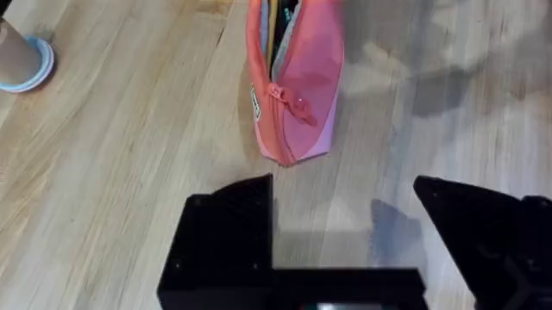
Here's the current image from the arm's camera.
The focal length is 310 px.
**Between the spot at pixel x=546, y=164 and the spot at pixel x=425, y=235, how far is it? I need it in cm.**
Close to 15.1 centimetres.

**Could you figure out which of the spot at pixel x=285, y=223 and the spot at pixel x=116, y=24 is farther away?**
The spot at pixel x=116, y=24 is further.

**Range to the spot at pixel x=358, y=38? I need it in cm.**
It's about 38.9 centimetres away.

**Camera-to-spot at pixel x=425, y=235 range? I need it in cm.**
Roughly 31.6 centimetres.

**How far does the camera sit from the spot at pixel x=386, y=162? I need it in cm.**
Around 34.1 centimetres.

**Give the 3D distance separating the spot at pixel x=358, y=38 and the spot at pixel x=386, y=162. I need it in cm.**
approx 16.2 centimetres

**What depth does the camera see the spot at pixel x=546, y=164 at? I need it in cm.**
Its depth is about 32.8 centimetres.

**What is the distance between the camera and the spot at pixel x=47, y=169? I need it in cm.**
The camera is 36.7 centimetres from the spot at pixel x=47, y=169.

